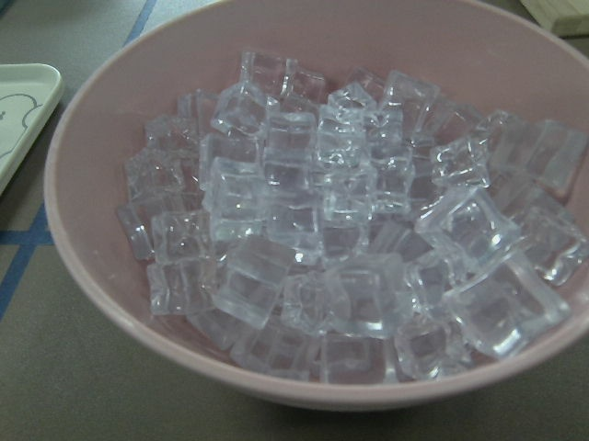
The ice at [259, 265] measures 2.0cm across.
